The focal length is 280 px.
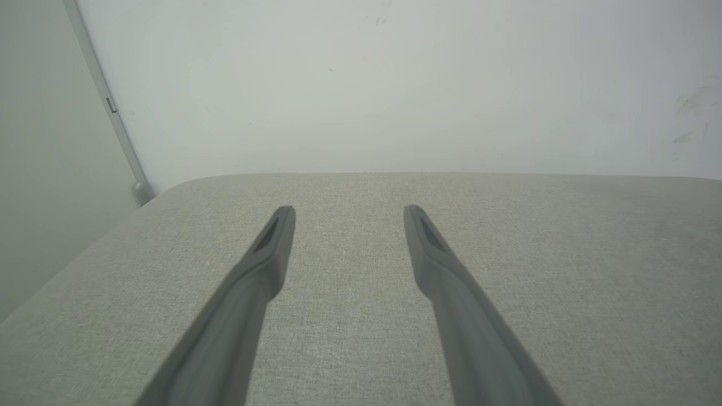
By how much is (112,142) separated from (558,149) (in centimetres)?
111.8

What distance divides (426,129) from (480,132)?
0.419 ft

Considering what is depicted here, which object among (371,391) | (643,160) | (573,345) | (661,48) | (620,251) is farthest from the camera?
(643,160)

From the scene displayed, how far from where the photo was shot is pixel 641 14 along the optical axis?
51.9cm

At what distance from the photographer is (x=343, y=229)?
0.34 meters

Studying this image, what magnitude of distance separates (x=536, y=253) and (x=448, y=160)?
43.2cm

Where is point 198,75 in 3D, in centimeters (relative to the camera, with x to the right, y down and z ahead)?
(-38.0, -27.8, 63.4)

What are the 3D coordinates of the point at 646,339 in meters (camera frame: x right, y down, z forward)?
(0.232, 0.118, 0.208)

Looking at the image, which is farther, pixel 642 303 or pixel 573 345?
pixel 642 303

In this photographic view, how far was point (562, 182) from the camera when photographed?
0.44 m

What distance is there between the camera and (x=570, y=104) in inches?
24.19

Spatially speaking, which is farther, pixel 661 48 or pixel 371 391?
pixel 661 48

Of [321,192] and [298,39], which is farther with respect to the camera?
[298,39]

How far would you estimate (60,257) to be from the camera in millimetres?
548

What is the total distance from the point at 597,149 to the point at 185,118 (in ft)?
3.39

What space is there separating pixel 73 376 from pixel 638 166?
1.07 metres

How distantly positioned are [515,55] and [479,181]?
325 millimetres

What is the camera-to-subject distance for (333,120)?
0.67 metres

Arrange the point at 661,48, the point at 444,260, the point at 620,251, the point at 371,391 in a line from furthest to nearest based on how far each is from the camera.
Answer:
the point at 661,48 → the point at 620,251 → the point at 371,391 → the point at 444,260

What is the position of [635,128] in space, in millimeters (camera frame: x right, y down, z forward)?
(658, -155, 630)

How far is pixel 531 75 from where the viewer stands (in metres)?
0.59

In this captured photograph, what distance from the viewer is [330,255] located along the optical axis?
297 mm

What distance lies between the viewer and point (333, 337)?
0.22 m
